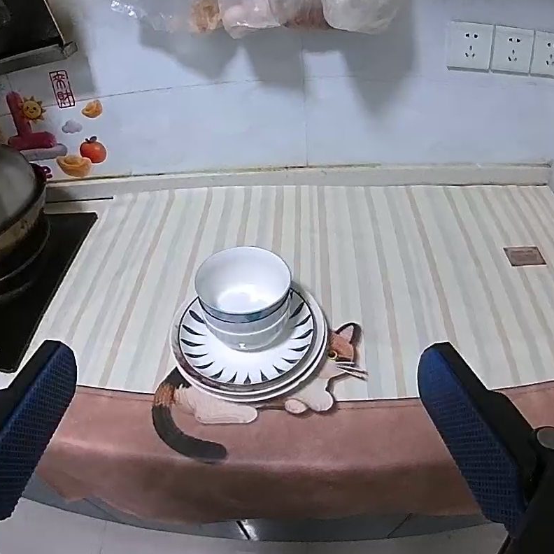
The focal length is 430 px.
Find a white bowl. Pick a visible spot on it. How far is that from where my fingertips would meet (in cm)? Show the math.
Where the fingertips would meet: pixel (250, 342), depth ~ 12.9 cm
White bowl: pixel (238, 283), depth ~ 54.4 cm
Forward = object depth - fingertip depth = 54.4 - 12.9 = 41.5 cm
Right of the fingertips ~ -1.2 cm
Down from the fingertips ~ 4.0 cm
Total distance = sqrt(forward**2 + right**2 + down**2) = sqrt(41.5**2 + (-1.2)**2 + 4.0**2) = 41.7 cm
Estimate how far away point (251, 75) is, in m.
0.707
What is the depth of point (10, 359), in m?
0.559
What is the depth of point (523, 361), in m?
0.467
